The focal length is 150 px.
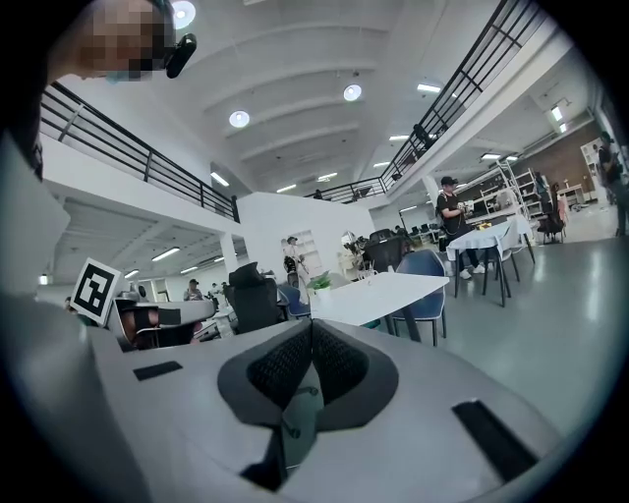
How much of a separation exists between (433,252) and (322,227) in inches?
129.59

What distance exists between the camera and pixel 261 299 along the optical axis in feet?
3.227

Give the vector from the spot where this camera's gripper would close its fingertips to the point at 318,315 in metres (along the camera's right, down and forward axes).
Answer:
(0.027, 0.288, 0.603)

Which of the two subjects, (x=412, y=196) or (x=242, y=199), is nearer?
(x=242, y=199)

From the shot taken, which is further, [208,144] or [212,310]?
[208,144]

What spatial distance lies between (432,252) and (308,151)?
7.183 meters

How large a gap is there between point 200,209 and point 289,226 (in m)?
2.308

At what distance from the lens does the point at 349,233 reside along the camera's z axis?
4175mm

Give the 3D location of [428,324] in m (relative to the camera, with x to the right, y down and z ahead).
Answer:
(1.462, 0.978, 1.496)

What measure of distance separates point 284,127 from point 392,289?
6473mm

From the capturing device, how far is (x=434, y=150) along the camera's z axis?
2571 mm

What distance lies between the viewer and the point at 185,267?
5590 millimetres

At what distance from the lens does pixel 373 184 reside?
6.112 meters

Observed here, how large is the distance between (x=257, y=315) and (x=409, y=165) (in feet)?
20.220

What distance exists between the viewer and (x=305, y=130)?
5.086 metres

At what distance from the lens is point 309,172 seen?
7.940m

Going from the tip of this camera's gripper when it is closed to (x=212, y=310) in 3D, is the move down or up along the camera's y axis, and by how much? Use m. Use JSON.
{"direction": "down", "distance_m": 0.036}

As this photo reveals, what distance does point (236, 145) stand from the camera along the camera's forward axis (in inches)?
186.55

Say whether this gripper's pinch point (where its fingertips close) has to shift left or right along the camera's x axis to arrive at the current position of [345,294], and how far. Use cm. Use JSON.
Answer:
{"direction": "right", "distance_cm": 21.4}

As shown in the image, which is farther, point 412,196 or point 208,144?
point 412,196

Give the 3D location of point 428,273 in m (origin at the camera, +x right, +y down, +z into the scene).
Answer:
(0.985, 0.217, 1.085)

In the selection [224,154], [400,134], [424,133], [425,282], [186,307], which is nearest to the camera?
[186,307]

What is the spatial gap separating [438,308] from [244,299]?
1469 millimetres

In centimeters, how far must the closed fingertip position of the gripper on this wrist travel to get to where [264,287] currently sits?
97.1

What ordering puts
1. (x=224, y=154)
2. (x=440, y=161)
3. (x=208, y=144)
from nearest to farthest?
(x=440, y=161) → (x=208, y=144) → (x=224, y=154)

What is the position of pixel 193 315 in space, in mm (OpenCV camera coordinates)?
(-160, 88, 152)

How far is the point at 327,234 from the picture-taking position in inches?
165.33
